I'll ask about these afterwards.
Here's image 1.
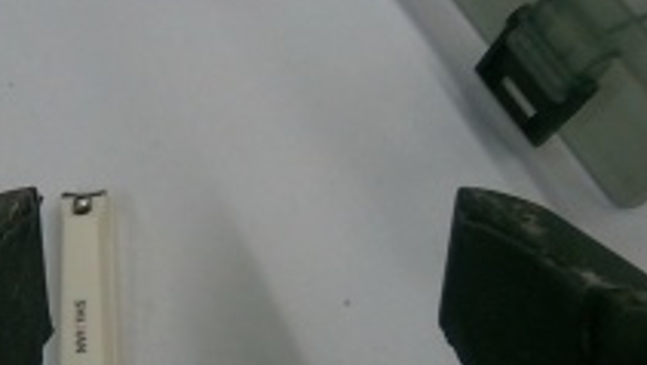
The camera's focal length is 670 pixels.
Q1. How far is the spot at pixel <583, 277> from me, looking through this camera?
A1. 3 in

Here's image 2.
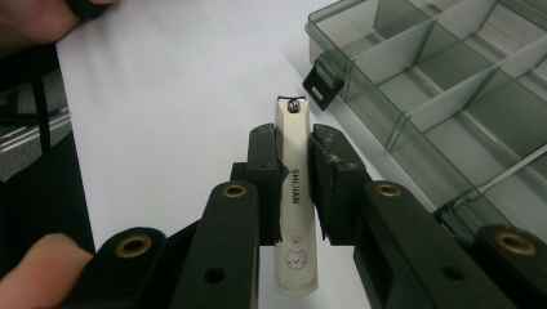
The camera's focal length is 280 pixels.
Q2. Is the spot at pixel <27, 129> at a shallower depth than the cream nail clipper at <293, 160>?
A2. nope

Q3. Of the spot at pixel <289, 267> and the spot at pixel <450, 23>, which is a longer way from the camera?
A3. the spot at pixel <450, 23>

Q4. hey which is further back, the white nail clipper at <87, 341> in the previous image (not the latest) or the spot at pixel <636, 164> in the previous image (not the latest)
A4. the spot at pixel <636, 164> in the previous image (not the latest)

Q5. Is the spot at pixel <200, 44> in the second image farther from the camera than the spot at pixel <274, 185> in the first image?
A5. yep

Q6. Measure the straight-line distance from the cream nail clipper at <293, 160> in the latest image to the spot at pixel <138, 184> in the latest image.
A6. 5 in

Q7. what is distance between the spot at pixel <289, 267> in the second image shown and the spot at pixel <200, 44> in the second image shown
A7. 9 in

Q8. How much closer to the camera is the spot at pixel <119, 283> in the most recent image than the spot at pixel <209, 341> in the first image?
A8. 4 in

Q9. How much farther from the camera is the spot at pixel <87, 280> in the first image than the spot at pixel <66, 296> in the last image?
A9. 3 in

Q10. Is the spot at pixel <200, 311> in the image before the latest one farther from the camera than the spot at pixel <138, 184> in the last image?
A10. nope

